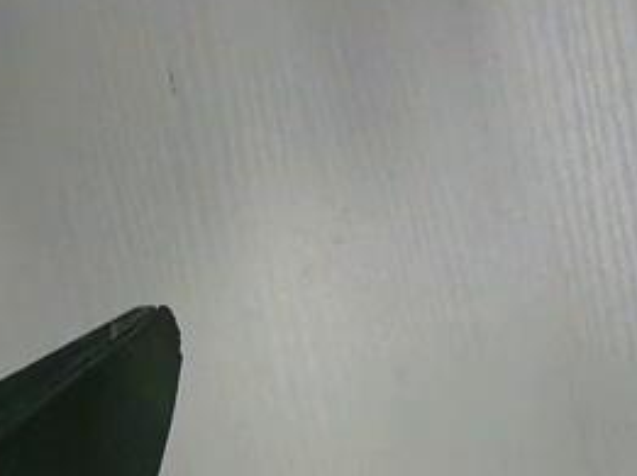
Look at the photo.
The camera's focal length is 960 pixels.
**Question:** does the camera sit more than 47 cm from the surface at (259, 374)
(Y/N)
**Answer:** N.

